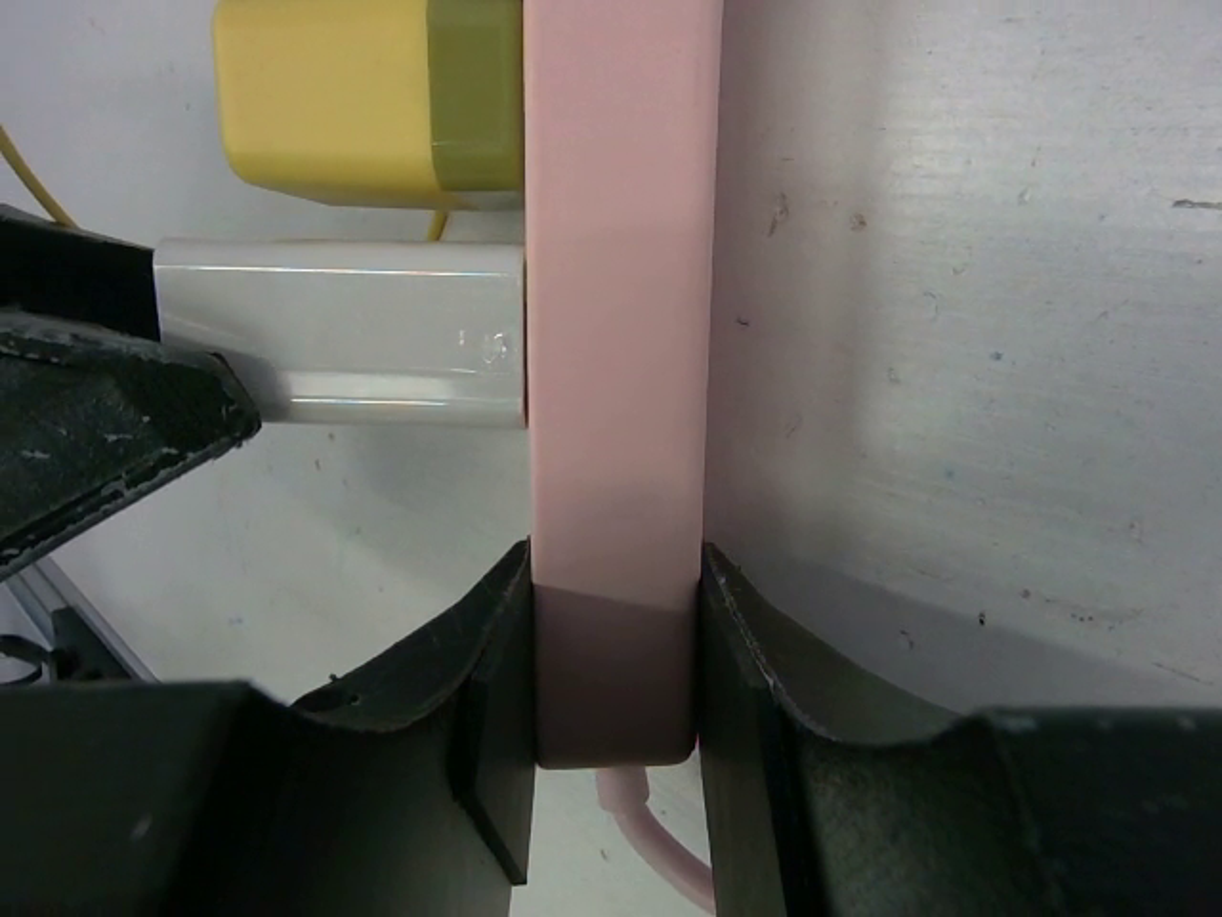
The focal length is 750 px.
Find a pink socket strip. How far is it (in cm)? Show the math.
Location: (621, 75)
Edges: (527, 383), (705, 383)
Size in the image = 705 - 527 = 178 px
Real size ≈ 2.6 cm
Distance = focal length × real size / size in the image = 750 × 2.6 / 178 = 11.0 cm
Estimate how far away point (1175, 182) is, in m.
0.095
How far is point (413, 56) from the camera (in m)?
0.101
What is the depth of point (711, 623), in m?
0.111
